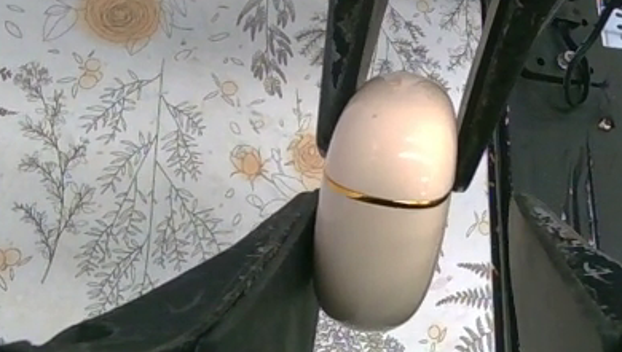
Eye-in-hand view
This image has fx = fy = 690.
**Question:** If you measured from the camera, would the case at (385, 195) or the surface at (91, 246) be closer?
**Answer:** case at (385, 195)

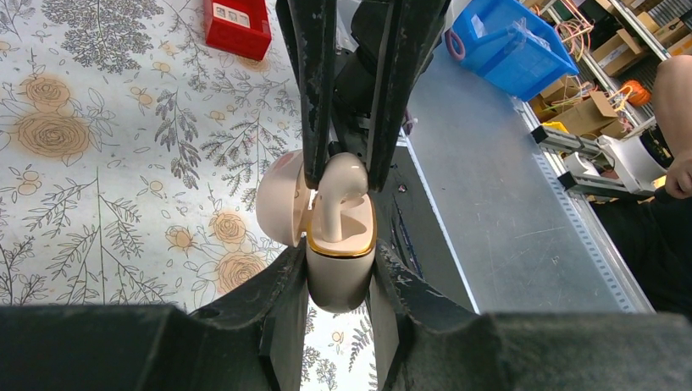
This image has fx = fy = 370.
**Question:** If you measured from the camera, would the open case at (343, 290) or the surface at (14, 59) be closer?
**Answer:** open case at (343, 290)

